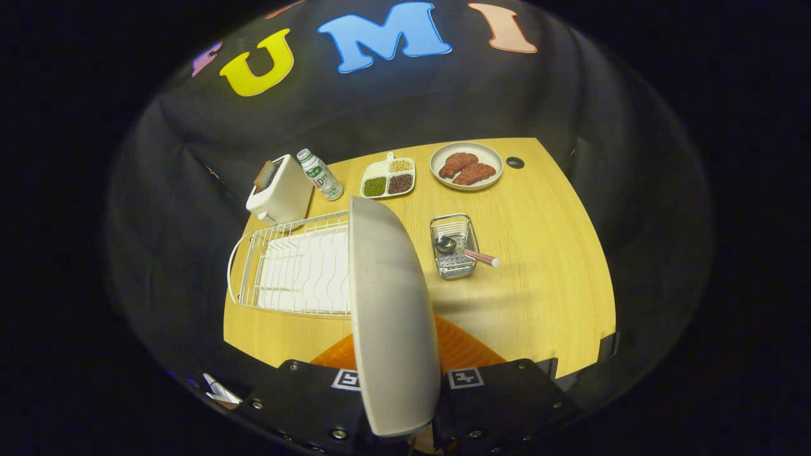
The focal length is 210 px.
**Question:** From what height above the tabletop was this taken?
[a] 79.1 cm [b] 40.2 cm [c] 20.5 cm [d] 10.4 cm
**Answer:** b

